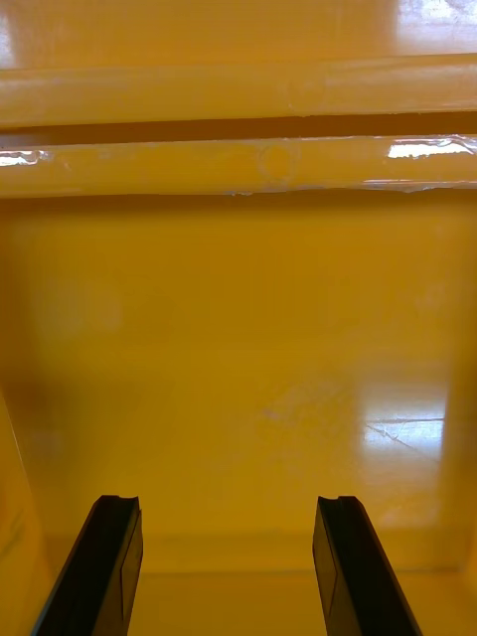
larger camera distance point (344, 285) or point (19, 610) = point (19, 610)
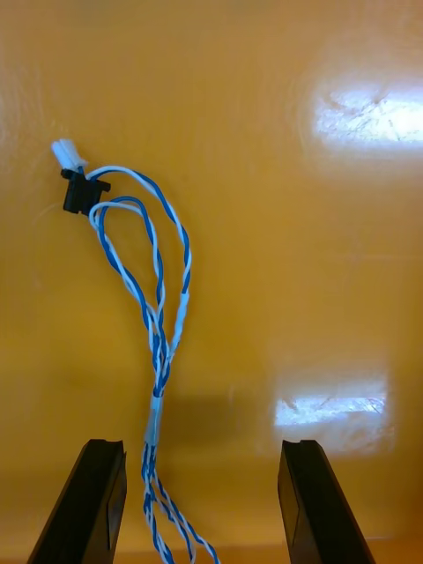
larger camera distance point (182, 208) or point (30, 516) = point (30, 516)
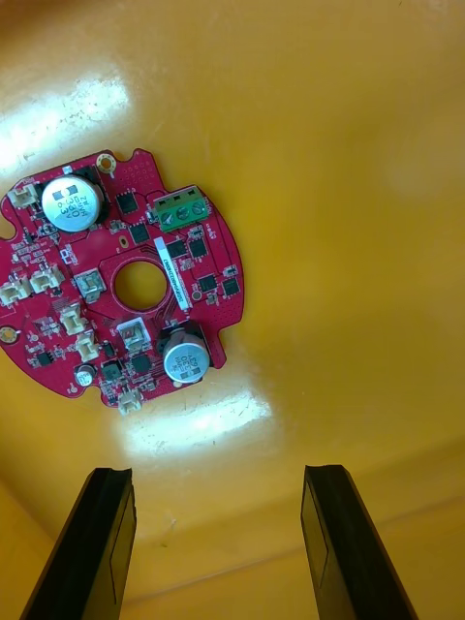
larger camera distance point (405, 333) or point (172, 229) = point (405, 333)
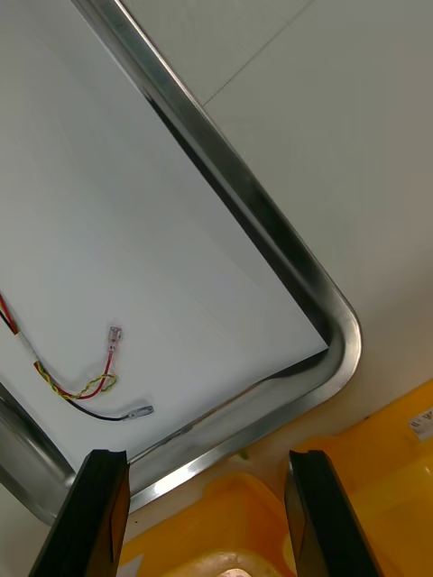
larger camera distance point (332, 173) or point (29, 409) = point (29, 409)
